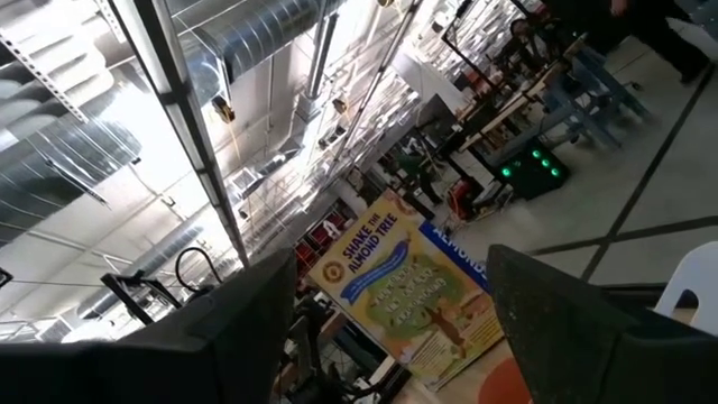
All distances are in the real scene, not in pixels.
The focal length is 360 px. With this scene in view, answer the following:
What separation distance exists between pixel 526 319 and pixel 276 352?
0.059m

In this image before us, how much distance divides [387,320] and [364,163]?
14.083 feet

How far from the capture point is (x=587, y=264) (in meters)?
2.156

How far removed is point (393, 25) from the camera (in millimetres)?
4598

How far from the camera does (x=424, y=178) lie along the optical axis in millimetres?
4583

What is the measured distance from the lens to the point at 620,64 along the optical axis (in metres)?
3.849

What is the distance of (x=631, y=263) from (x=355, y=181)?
10.968ft

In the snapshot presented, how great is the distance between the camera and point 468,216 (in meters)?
4.432

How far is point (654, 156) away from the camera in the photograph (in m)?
2.423

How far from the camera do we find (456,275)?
548 millimetres

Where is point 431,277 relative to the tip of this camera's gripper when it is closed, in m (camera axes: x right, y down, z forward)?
(0.104, 0.096, 0.450)

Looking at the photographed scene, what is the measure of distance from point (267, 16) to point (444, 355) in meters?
2.779

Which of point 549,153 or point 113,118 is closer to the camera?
point 113,118

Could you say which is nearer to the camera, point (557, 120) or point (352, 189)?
point (557, 120)

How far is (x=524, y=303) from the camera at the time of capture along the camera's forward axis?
86 mm

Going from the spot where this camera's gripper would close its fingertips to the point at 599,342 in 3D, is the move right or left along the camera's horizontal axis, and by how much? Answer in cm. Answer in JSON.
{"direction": "right", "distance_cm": 3.2}

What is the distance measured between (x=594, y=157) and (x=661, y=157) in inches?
32.73

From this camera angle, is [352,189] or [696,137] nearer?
[696,137]

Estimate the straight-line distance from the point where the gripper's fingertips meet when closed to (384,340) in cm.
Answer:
54.6

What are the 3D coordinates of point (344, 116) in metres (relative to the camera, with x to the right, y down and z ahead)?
(-0.149, -1.144, 4.823)

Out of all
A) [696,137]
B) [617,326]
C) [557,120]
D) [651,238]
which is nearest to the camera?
[617,326]

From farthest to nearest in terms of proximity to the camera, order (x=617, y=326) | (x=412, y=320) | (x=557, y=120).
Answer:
(x=557, y=120) > (x=412, y=320) > (x=617, y=326)

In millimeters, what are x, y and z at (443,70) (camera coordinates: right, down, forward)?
(1086, -1646, 4515)

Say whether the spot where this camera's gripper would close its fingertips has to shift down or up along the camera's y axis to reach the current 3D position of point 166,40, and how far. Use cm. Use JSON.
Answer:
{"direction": "up", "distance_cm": 77.2}

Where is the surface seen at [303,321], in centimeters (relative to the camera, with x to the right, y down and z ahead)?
(-11.8, 26.5, 81.4)

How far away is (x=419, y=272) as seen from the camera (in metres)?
0.561

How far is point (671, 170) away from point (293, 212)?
3.818m
